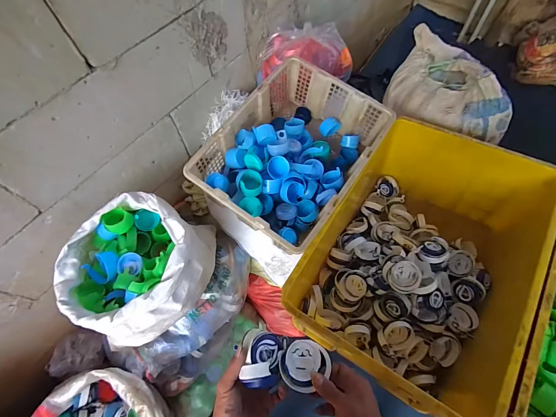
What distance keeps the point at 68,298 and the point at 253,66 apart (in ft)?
3.00

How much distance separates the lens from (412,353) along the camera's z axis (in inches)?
28.59

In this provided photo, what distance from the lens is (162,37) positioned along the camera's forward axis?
710mm

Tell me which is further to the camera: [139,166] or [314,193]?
[139,166]

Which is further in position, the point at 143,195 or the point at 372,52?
the point at 372,52

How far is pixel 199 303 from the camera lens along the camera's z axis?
0.85 metres

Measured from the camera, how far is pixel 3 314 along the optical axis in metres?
0.75

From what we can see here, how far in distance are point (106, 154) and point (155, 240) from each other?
0.844ft

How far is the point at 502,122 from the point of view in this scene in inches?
33.09

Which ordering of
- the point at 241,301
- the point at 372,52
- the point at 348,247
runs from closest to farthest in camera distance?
the point at 348,247, the point at 241,301, the point at 372,52

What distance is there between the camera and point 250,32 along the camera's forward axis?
3.195 feet

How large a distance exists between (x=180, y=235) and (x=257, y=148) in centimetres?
31.2

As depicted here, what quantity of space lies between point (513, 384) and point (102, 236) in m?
0.92

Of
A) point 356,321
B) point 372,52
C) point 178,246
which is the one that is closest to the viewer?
point 178,246

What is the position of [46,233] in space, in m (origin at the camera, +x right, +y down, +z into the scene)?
(-0.578, 0.063, 0.723)

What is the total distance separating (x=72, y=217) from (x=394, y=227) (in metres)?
0.88

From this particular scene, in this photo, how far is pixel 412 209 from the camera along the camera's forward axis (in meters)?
1.07

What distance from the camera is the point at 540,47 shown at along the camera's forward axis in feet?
6.18

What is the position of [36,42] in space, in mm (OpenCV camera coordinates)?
(-432, -298, 519)

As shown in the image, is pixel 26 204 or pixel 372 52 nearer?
pixel 26 204

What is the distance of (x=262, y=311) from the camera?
1.21 metres

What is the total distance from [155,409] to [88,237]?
0.47m

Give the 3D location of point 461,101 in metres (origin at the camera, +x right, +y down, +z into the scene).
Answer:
(0.510, -0.298, 0.805)
